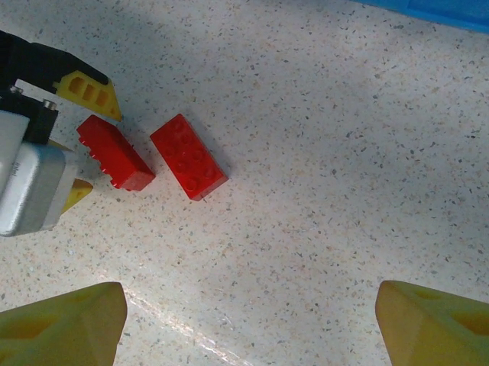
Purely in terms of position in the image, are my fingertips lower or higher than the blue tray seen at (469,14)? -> lower
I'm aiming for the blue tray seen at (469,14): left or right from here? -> right
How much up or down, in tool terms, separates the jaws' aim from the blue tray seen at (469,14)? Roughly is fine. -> up 0.09 metres
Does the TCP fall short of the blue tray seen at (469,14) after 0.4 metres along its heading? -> no
